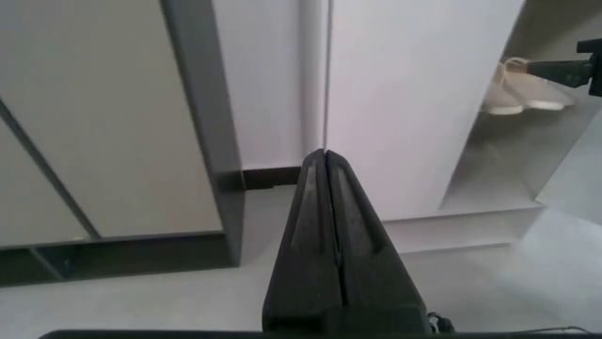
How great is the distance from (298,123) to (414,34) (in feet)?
1.160

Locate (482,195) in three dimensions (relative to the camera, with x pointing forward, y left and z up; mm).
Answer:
(573, -340, -39)

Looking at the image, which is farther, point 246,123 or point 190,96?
point 246,123

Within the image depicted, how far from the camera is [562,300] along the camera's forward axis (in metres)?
0.559

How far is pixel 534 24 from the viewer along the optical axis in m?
0.557

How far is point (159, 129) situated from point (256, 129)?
29.5 cm

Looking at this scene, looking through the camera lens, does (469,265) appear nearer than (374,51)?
No

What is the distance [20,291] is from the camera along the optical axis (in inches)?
22.10

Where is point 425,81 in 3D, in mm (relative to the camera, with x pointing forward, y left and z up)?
(384, -157, 117)

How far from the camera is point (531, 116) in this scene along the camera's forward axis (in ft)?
1.842

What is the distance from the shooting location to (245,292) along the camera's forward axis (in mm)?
563

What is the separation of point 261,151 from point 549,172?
551 mm

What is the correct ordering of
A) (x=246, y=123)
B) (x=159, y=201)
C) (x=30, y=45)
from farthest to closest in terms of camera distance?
(x=246, y=123)
(x=159, y=201)
(x=30, y=45)

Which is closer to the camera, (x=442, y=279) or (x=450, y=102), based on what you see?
(x=450, y=102)

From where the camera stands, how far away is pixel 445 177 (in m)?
0.495

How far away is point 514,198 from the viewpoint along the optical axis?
1.860ft

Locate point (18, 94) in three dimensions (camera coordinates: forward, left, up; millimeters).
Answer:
(348, 324, 92)

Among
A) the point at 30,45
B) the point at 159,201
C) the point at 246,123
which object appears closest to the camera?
the point at 30,45

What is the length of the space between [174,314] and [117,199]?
0.227 metres

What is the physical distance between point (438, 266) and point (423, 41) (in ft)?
1.444

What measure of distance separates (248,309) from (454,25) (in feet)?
1.719

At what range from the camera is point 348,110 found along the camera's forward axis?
15.71 inches

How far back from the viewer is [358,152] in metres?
0.444
